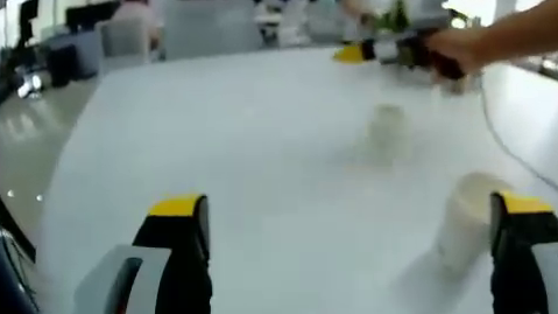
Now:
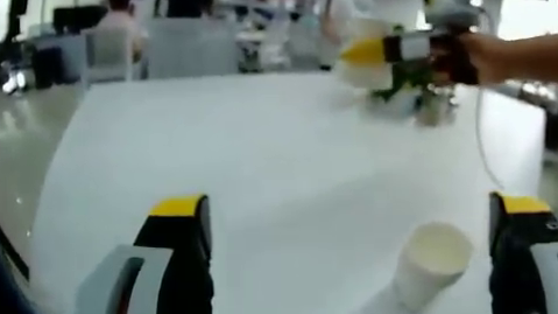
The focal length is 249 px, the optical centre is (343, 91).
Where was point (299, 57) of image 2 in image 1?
[319, 36]
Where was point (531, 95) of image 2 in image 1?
[551, 71]
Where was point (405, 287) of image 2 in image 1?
[449, 247]
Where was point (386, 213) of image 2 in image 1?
[419, 176]
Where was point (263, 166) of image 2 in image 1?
[290, 133]
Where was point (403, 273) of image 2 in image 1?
[448, 230]
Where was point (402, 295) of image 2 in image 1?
[444, 259]
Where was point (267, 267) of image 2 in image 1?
[296, 235]
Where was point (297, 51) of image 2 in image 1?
[316, 31]
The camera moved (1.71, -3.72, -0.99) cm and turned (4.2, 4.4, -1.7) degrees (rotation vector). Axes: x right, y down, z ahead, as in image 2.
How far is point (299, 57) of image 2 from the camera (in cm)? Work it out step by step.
Same point in image 1: (319, 36)
Lens distortion: small
Without the rotation = (319, 36) rotated by (-4.2, -4.4, 1.7) degrees = (301, 53)
Shift in y = 53 - 57 = -4 px, too small to triangulate
Depth: about 268.5 cm
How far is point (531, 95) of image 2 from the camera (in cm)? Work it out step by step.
Same point in image 1: (551, 71)
Lens distortion: too large to triangulate
Depth: about 240.1 cm
